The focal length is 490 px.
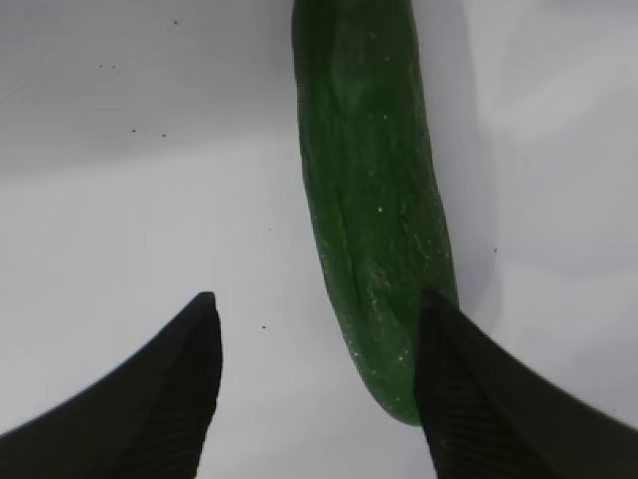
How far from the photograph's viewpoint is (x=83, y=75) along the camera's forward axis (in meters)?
0.189

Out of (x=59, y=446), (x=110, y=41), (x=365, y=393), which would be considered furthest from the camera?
(x=365, y=393)

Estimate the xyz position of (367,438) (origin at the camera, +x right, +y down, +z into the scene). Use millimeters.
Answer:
(24, 112, 255)

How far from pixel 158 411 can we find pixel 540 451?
0.054 meters

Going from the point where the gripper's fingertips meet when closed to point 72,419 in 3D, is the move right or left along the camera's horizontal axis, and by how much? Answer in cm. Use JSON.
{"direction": "left", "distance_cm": 3.4}

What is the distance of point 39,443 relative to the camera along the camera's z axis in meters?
0.062

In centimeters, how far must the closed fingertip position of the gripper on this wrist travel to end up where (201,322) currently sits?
3.2

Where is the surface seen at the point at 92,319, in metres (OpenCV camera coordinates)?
(-0.098, 0.042, 0.211)

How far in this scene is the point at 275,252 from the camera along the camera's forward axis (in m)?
0.222

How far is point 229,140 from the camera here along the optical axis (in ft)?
0.676

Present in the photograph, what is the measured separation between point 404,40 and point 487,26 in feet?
0.231

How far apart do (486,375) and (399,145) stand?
103 mm

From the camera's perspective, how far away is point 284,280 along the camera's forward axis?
226mm

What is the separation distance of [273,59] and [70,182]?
0.314 feet

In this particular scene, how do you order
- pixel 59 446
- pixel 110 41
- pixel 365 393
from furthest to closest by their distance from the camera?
1. pixel 365 393
2. pixel 110 41
3. pixel 59 446

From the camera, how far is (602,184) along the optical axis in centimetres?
24.9

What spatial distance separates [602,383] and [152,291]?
0.821ft

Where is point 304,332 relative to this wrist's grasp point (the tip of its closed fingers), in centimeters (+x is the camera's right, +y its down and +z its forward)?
(-0.7, 2.8, 11.3)

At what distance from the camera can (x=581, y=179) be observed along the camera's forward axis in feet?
0.806

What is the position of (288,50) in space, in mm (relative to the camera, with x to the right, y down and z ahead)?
(-14, -71, 203)

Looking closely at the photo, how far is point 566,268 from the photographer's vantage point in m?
0.256

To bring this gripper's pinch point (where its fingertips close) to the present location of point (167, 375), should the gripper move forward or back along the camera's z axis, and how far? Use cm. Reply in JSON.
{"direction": "back", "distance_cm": 4.0}

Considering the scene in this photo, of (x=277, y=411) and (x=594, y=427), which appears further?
(x=277, y=411)

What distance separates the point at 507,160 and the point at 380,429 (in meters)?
0.151

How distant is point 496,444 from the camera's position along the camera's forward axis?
0.071 meters

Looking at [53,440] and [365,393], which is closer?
[53,440]
